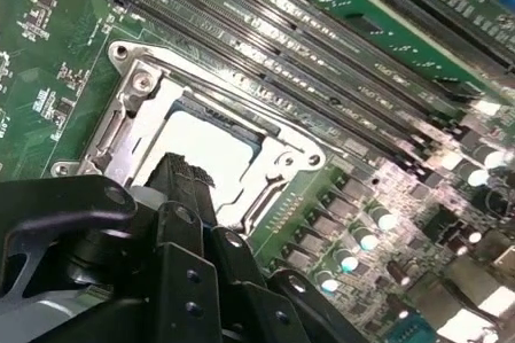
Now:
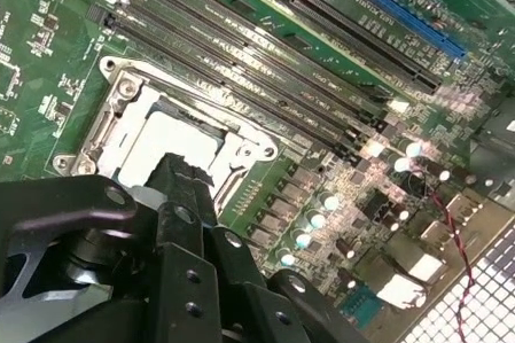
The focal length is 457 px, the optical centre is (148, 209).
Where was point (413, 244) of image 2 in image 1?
[479, 269]
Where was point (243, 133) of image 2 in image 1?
[285, 138]
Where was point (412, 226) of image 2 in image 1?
[479, 247]
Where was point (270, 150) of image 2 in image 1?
[315, 158]
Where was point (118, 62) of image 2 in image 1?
[132, 49]
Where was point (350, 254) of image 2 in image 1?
[405, 280]
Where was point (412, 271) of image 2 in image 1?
[481, 304]
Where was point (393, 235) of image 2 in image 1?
[457, 258]
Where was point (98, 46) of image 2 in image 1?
[106, 28]
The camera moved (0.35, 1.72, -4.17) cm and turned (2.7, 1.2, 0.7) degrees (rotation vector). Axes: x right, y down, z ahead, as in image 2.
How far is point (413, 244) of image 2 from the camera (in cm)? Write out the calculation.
Same point in image 1: (479, 269)
Lens distortion: too large to triangulate
Depth by eye ~ 25.1 cm
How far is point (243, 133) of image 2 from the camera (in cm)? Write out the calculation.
Same point in image 1: (285, 138)
Lens distortion: small
Corrected for the turn = (285, 138) rotated by (-2.7, -1.2, -0.7) degrees = (273, 159)
Parallax in x = 273 - 243 = 30 px
Pixels from centre = 273 - 148 = 125 px
Depth = (focal length * move right - pixels from centre * move ahead) / parallax = (457 * 0.35 - 125 * (-4.17)) / 30 = (159.95 - (-521.25)) / 30 = 681.2 / 30 = 22.7 cm
